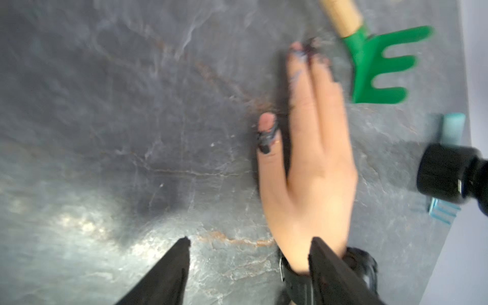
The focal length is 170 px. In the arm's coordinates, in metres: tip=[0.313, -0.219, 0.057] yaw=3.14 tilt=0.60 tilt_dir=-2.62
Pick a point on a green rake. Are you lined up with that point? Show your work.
Green rake: at (380, 66)
Where the gripper would land if lowered vertically: (219, 213)
Gap right in the picture ≈ 0.164 m
Gap up in the picture ≈ 0.112 m
Picture right, in the arm's axes = (cos(yaw), sin(yaw)) = (cos(3.14), sin(3.14)) = (-1.000, 0.002)
Picture up, in the arm's axes = (-sin(yaw), cos(yaw)) = (-0.002, -1.000)
Move = gap right × picture right + gap up × picture up = 0.164 × (-1.000, 0.002) + 0.112 × (-0.002, -1.000) = (-0.164, -0.112) m
New position = tip + move = (0.313, -0.219) + (-0.164, -0.112) = (0.149, -0.331) m
Distance to move = √((-0.164)² + (-0.112)²) = 0.199 m
Lined up (within 0.02 m)? 0.199 ≥ 0.02, so no
